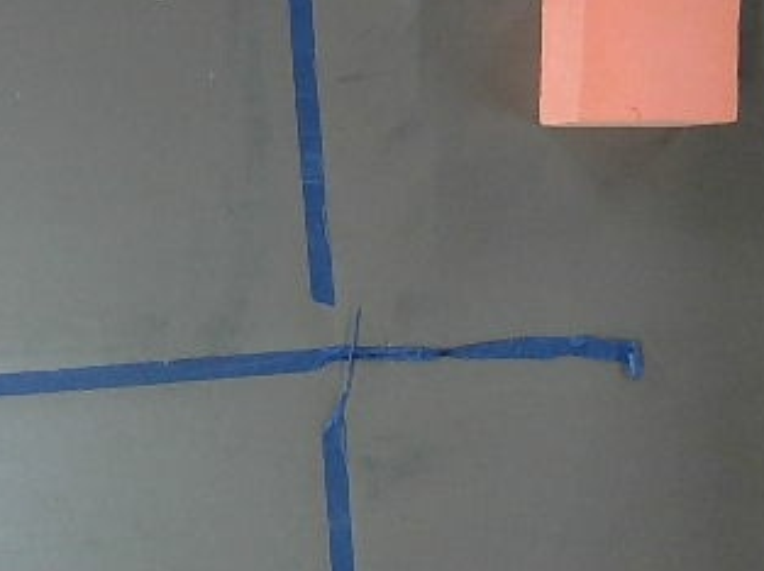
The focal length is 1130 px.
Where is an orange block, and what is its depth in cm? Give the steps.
Pixel: (638, 30)
Endpoints: (543, 43), (738, 43)
Size in the image = 738 - 543 = 195 px
Real size: about 7.5 cm
Distance = focal length * real size / size in the image = 1130 * 7.5 / 195 = 43.5 cm
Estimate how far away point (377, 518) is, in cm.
49.2
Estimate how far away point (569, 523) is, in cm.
49.4
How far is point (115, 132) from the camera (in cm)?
48.0
